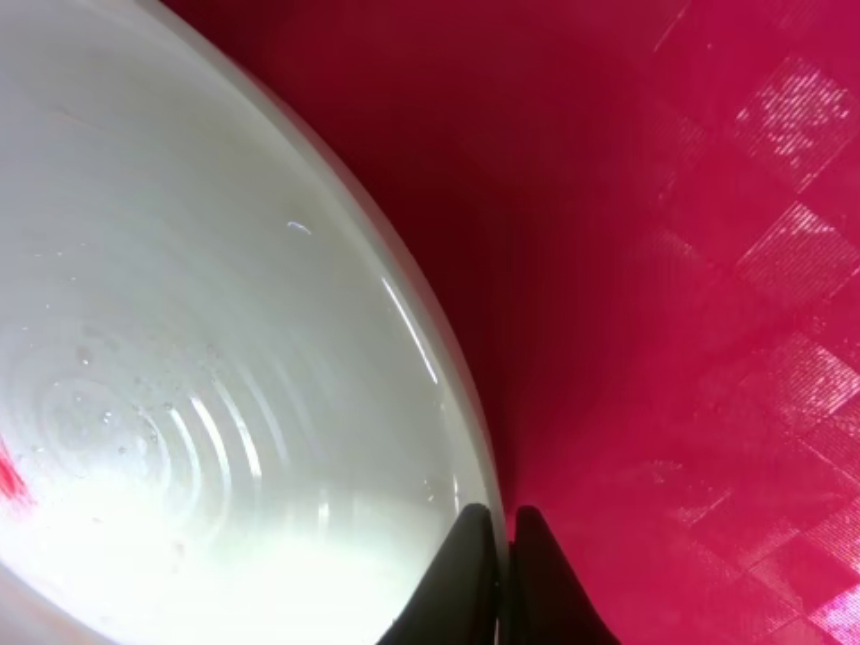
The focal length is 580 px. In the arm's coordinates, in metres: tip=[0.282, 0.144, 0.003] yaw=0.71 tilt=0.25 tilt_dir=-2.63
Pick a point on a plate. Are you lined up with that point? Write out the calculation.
Plate: at (147, 359)
Going straight down, the gripper lands at: (510, 501)
Offset right in the image ≈ -0.070 m
Offset up in the image ≈ 0.020 m
Image right, in the arm's axes = (cos(yaw), sin(yaw)) = (cos(0.71), sin(0.71)) = (0.758, 0.652)
Image up, in the arm's axes = (-sin(yaw), cos(yaw)) = (-0.652, 0.758)
Move = offset right × image right + offset up × image up = -0.070 × (0.758, 0.652) + 0.020 × (-0.652, 0.758) = (-0.066, -0.030) m
New position = tip + move = (0.282, 0.144) + (-0.066, -0.030) = (0.216, 0.114) m
Distance to move = √((-0.066)² + (-0.030)²) = 0.072 m
Lined up (within 0.02 m)? 0.072 ≥ 0.02, so no
